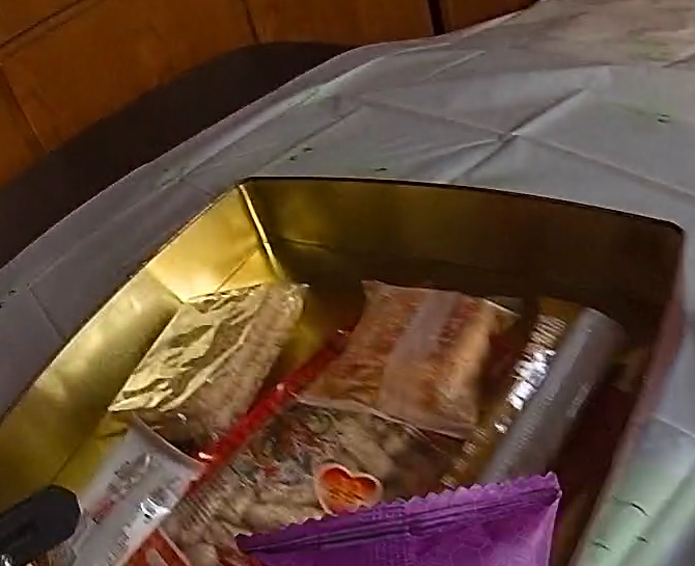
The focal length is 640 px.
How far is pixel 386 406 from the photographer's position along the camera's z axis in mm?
245

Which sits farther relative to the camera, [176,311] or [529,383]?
[176,311]

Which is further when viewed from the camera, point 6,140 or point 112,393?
point 6,140

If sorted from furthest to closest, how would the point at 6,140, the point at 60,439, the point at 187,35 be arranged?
the point at 187,35, the point at 6,140, the point at 60,439

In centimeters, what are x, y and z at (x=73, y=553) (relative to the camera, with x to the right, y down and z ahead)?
(-12.1, 10.8, 23.8)

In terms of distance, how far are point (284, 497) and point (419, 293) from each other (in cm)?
11.0

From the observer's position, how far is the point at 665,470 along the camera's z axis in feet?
0.72

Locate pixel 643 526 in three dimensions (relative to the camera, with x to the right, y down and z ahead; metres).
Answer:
(0.111, 0.088, 0.207)

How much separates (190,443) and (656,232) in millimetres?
233

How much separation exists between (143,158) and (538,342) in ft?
1.75

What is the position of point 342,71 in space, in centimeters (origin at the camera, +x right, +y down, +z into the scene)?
(-0.9, -22.9, 66.2)

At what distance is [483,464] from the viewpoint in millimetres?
221

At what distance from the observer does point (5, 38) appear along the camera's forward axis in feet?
2.49

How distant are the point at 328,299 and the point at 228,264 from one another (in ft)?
0.28

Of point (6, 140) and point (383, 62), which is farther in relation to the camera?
point (6, 140)

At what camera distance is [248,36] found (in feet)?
3.28

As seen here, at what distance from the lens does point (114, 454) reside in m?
0.28

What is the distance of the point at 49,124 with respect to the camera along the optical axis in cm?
84.8

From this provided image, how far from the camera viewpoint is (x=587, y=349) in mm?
245

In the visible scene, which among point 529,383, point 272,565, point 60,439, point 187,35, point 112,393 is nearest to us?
point 272,565

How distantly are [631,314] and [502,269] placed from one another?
0.239ft

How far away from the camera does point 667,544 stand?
20.0cm

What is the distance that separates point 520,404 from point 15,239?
0.59 m
